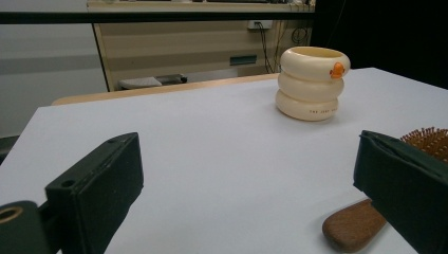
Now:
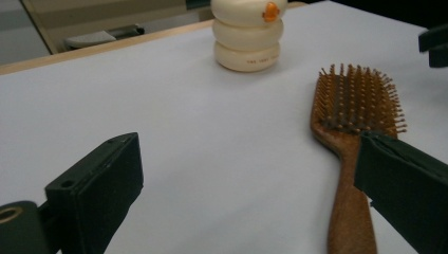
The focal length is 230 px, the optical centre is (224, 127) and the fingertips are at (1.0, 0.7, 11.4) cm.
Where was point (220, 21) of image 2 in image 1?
[287, 74]
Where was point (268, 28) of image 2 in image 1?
[332, 84]
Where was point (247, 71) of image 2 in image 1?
[307, 120]
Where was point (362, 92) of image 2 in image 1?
[445, 148]
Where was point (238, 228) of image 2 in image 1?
out of view
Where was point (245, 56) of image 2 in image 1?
[307, 106]
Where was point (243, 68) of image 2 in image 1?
[304, 116]
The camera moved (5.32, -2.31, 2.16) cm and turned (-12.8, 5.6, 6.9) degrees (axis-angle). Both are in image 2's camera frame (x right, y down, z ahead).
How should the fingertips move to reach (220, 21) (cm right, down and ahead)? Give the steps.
Match in image 1: (287, 74)
Lens distortion: small
Without the rotation = (287, 74) rotated by (12.8, -5.6, -6.9) degrees = (257, 11)
Parallax in x = 257 - 220 = 37 px
Pixels from centre = 257 - 224 = 33 px
Depth = (focal length × move right - pixels from centre × move ahead) / parallax = (230 × 5.32 - 33 × 2.16) / 37 = (1223.6 - 71.28) / 37 = 1152.32 / 37 = 31.1 cm
Right of the camera = (x - centre x) × depth / focal length = (220 - 224) × 31.1 / 230 = -0.5 cm
Down from the camera = (y - centre y) × depth / focal length = (21 - 127) × 31.1 / 230 = -14.3 cm
From the fingertips = (right, down, depth) - fingertips = (-0.5, -14.3, 31.1) - (1.0, 0.7, 11.4) = (-1.5, -15.0, 19.7) cm
Between the fingers? no
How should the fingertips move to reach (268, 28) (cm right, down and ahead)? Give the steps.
Match in image 1: (332, 84)
Lens distortion: small
Without the rotation = (332, 84) rotated by (12.8, -5.6, -6.9) degrees = (303, 18)
Parallax in x = 303 - 268 = 35 px
Pixels from centre = 303 - 224 = 79 px
Depth = (focal length × move right - pixels from centre × move ahead) / parallax = (230 × 5.32 - 79 × 2.16) / 35 = (1223.6 - 170.64) / 35 = 1052.96 / 35 = 30.1 cm
Right of the camera = (x - centre x) × depth / focal length = (268 - 224) × 30.1 / 230 = 5.8 cm
Down from the camera = (y - centre y) × depth / focal length = (28 - 127) × 30.1 / 230 = -13.0 cm
From the fingertips = (right, down, depth) - fingertips = (5.8, -13.0, 30.1) - (1.0, 0.7, 11.4) = (4.8, -13.7, 18.7) cm
Between the fingers? no
